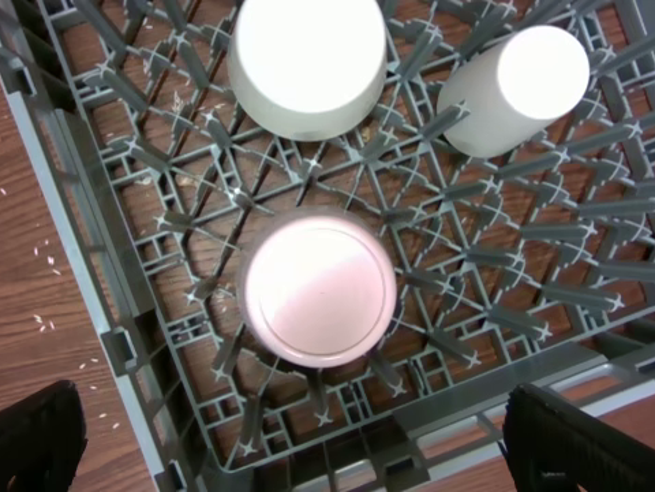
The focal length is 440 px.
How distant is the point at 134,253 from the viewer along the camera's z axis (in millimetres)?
344

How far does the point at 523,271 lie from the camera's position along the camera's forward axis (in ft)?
1.220

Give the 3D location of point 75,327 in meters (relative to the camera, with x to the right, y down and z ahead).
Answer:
(-0.214, 0.069, 0.360)

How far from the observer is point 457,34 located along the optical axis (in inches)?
15.07

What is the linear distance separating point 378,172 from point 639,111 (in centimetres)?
22.9

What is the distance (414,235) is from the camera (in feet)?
1.239

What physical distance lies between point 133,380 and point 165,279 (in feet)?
0.351

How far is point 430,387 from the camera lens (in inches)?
14.87

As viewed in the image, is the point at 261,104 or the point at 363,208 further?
the point at 363,208

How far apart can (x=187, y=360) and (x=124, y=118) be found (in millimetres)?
208

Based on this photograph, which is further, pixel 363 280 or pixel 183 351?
pixel 183 351

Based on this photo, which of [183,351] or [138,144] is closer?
[138,144]

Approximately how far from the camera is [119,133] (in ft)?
1.164

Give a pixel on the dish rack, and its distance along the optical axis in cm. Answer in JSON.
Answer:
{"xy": [112, 321], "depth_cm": 27.2}

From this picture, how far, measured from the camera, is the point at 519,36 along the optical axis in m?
0.268

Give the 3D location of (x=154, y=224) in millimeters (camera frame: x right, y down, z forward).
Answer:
(-144, -18, 358)

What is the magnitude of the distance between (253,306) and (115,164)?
0.591ft

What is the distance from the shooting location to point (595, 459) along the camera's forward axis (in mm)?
71
